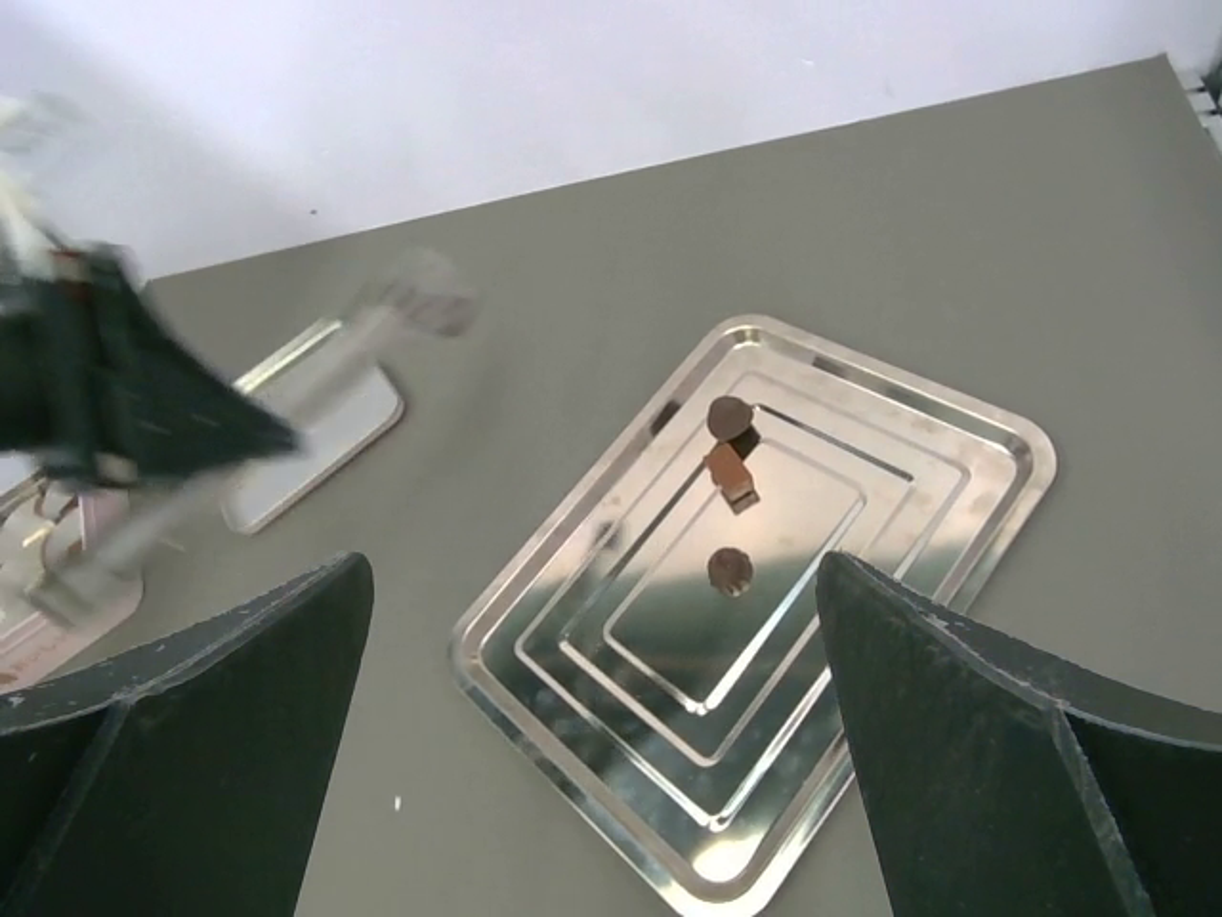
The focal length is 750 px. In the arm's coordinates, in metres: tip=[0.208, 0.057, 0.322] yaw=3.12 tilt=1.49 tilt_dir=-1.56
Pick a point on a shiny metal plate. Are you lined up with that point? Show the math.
Shiny metal plate: at (673, 702)
Going straight down, the gripper lands at: (788, 827)
Gap right in the image ≈ -0.059 m
Gap up in the image ≈ 0.073 m
Image right, in the arm's axes = (cos(yaw), sin(yaw)) = (cos(3.12), sin(3.12)) = (-1.000, 0.022)
Image up, in the arm's axes = (-sin(yaw), cos(yaw)) = (-0.022, -1.000)
Move = gap right * image right + gap up * image up = -0.059 * (-1.000, 0.022) + 0.073 * (-0.022, -1.000) = (0.057, -0.074) m
Target = tip + move = (0.208, 0.057) + (0.057, -0.074) = (0.265, -0.017) m
Length of the move = sqrt(0.057^2 + (-0.074)^2) = 0.093 m
Lined up (within 0.02 m)? 0.093 >= 0.02, so no
